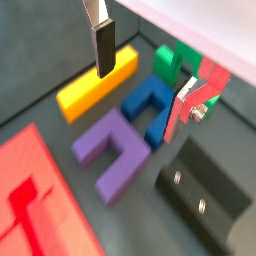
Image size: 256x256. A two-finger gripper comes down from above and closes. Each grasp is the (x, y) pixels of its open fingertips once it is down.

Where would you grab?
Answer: [[109, 162], [144, 181]]

